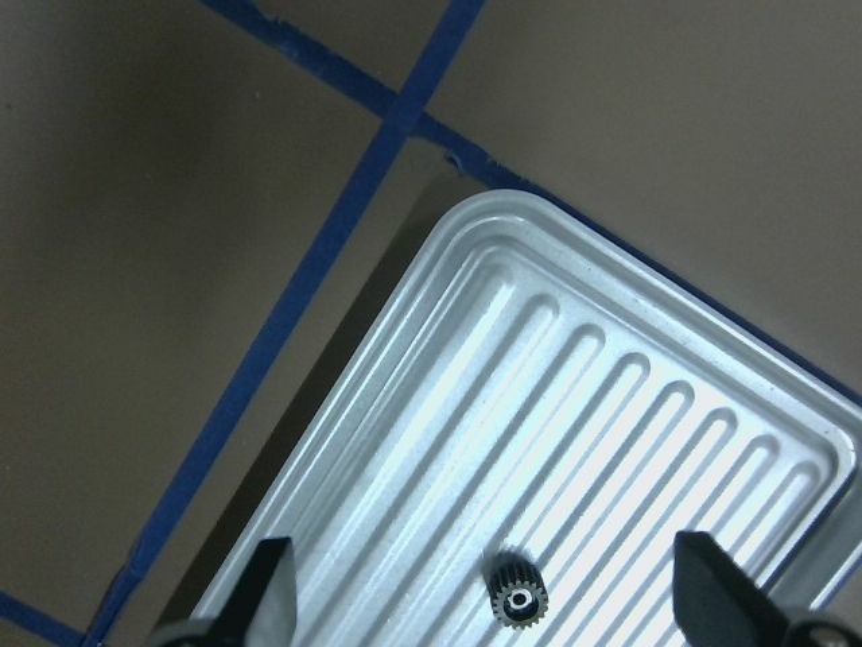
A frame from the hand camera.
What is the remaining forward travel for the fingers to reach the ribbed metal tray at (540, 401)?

About 7.2 cm

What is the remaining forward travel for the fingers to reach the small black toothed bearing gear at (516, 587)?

About 6.6 cm

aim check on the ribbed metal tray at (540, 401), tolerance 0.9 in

Nope

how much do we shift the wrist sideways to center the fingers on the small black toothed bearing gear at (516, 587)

Right: 1.8 cm

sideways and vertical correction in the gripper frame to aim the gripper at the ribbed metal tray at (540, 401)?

Right: 2.7 cm / up: 2.2 cm

